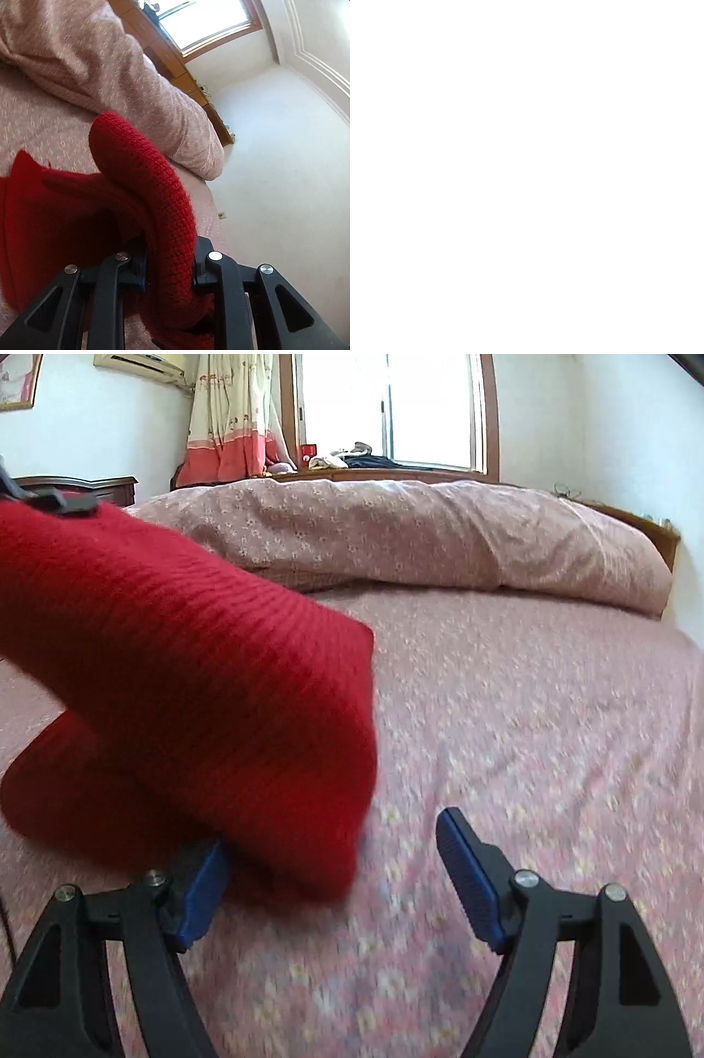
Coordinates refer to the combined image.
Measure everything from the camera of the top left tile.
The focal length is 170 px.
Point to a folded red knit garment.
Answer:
(65, 224)

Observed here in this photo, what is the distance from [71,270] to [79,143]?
0.873 ft

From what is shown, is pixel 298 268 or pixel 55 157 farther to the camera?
pixel 298 268

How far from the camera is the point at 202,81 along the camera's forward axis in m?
2.444

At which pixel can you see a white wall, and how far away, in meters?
(293, 161), 1.572 meters

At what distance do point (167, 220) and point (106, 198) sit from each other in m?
0.040

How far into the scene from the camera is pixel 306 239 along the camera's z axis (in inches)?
48.36

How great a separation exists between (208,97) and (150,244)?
2899mm

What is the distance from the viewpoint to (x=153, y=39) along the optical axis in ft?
4.929

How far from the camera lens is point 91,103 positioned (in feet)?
0.947

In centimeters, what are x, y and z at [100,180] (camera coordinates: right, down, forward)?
(-4.5, 0.3, 9.5)

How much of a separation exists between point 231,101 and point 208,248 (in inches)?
105.62

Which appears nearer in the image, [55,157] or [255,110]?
[55,157]

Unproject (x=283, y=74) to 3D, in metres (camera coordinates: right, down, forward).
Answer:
(1.790, -1.660, 1.989)

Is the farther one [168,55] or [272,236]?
[168,55]

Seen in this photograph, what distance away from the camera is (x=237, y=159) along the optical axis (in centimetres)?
197.9

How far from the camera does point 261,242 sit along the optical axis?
58.63 inches

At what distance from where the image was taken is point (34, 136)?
18.6 centimetres

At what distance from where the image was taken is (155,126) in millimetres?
428
